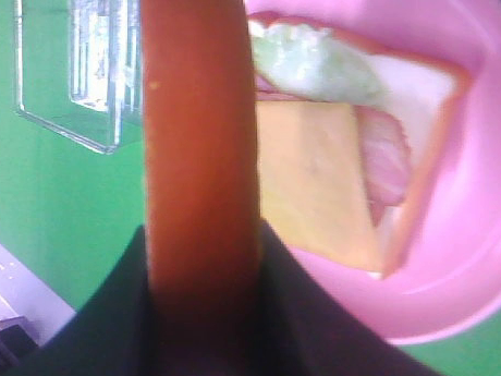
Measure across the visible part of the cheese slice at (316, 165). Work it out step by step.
Physical size ~ 7.8 cm
Endpoints: (312, 103), (322, 255)
Size in the image = sqrt((322 - 312)**2 + (255 - 103)**2) = 152 px
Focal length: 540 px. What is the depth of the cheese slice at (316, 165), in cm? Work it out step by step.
Depth = focal length * physical size / size in the image = 540 * 7.8 / 152 = 27.7 cm
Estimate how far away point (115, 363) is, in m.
0.07
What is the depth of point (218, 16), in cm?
8.6
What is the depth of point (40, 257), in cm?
55.4
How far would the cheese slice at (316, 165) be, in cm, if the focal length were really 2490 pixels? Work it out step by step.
Depth = focal length * physical size / size in the image = 2490 * 7.8 / 152 = 127.8 cm
